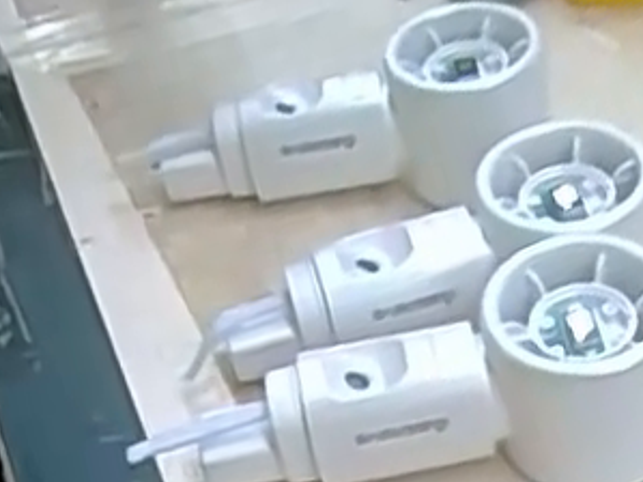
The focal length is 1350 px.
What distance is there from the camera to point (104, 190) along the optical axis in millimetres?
527

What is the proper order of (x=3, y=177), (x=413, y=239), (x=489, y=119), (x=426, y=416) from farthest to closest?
1. (x=3, y=177)
2. (x=489, y=119)
3. (x=413, y=239)
4. (x=426, y=416)

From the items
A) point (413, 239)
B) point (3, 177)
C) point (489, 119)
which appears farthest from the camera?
point (3, 177)

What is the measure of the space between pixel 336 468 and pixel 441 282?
6.9cm

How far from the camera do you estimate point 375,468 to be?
40.2 centimetres

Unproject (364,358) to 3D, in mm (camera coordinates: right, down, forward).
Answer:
(13, 35, 403)

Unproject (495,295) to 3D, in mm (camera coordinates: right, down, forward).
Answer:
(51, 16, 394)

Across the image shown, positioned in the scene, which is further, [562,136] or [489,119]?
[489,119]

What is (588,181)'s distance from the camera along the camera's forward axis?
0.44 meters

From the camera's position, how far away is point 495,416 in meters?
0.40

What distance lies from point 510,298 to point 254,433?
0.09 meters

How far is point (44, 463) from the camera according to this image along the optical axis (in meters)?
0.44

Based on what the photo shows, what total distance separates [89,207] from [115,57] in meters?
0.11

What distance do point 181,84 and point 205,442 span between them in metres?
0.24

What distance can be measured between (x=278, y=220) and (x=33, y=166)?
0.340 ft

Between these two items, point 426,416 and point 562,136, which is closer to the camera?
point 426,416

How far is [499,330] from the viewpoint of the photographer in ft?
1.27

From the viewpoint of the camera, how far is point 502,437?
402 mm

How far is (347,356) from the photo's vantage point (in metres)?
0.40

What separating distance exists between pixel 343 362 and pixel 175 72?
0.798 ft

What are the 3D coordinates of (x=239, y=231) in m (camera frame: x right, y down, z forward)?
(-0.031, -0.004, 0.522)

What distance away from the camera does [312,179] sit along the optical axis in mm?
513

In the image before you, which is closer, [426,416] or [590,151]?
[426,416]
